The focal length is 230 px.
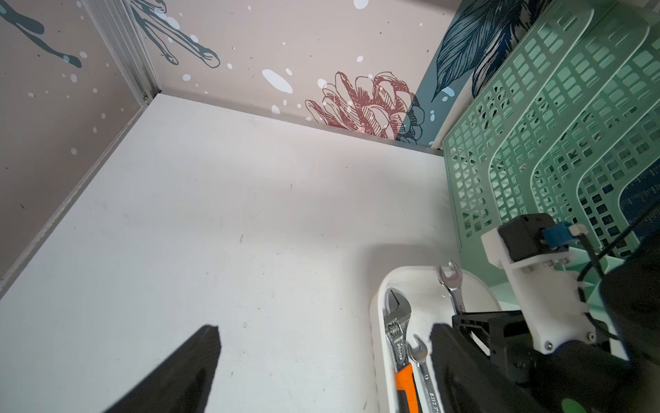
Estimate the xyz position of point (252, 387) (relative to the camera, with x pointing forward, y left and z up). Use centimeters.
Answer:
(26.6, 8.4, -20.0)

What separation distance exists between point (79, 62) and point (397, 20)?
0.52 m

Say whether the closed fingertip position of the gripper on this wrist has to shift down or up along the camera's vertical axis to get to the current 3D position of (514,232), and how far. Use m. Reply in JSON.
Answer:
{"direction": "up", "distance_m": 0.028}

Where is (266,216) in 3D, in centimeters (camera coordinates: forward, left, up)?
(37.5, 9.7, -2.3)

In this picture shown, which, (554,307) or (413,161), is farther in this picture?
(413,161)

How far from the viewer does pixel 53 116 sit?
347 millimetres

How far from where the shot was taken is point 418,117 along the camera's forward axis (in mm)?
510

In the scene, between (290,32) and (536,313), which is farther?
(290,32)

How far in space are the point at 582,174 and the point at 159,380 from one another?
0.58 m

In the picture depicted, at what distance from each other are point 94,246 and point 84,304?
7.1cm

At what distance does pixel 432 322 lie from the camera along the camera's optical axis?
0.33m

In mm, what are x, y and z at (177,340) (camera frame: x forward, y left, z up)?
(276, 177, -155)

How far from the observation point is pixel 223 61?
1.498 feet

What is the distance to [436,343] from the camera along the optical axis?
0.305ft

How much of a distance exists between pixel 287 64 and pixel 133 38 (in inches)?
11.17

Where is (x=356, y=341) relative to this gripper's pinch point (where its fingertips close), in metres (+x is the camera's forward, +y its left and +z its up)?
(0.211, -0.040, -0.123)

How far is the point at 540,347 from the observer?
0.15 meters

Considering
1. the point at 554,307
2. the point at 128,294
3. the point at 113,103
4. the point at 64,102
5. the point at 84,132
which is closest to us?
the point at 554,307

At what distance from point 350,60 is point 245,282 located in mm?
406

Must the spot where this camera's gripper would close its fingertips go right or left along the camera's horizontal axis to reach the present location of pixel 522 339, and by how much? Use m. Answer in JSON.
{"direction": "right", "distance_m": 0.147}

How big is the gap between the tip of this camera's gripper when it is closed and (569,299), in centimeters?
18.2

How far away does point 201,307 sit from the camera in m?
0.30

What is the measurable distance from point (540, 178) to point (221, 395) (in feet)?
2.09

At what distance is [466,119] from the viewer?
464 mm

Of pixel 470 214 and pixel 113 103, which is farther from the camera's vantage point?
pixel 113 103

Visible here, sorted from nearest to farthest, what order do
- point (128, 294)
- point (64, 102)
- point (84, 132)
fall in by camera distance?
point (128, 294) → point (64, 102) → point (84, 132)

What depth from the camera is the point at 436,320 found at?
0.34 metres
